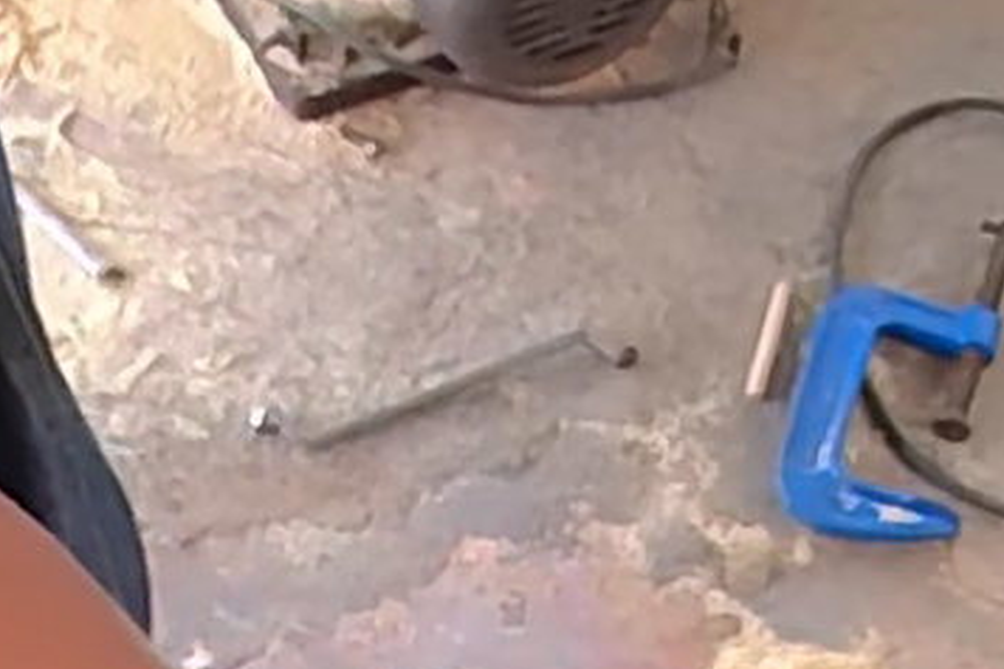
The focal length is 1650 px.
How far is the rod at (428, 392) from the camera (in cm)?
76.9
